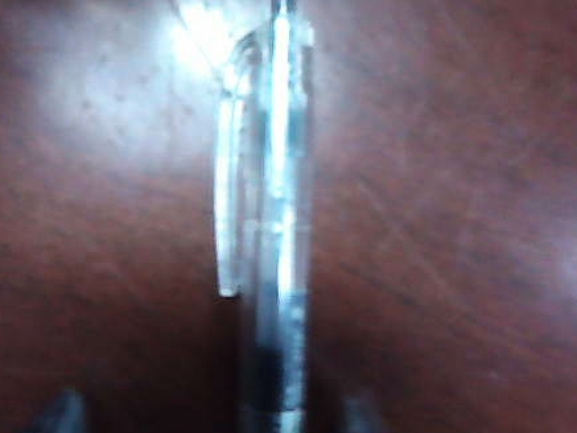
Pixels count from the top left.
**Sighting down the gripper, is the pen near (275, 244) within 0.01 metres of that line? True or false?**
False

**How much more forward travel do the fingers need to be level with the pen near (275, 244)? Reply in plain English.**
The pen near (275, 244) is 0.020 metres ahead.

